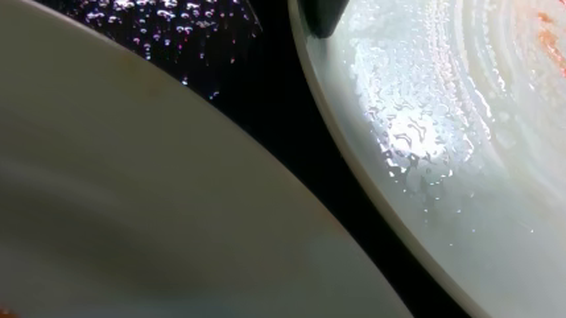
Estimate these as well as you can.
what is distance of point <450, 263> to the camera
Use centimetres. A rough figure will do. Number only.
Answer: 8
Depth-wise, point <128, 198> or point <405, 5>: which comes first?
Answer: point <128, 198>
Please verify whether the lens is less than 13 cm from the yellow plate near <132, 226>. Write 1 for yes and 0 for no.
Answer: 1
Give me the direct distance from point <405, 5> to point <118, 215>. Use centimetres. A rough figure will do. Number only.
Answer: 8
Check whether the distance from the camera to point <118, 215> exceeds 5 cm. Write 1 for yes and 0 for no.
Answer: 1
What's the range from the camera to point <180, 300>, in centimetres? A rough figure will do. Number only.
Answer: 7
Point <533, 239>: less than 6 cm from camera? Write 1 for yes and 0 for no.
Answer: 0
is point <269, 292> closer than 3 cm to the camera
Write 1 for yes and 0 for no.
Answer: 0
